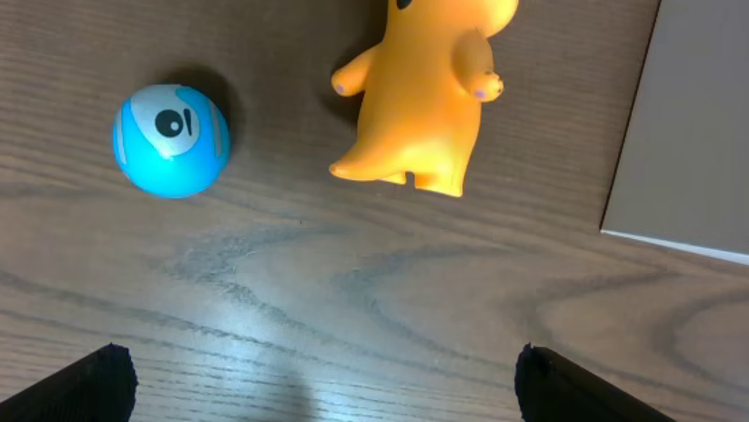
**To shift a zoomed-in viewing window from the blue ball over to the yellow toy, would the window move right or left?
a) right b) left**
a)

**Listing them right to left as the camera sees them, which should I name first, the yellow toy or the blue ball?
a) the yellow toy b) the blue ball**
a)

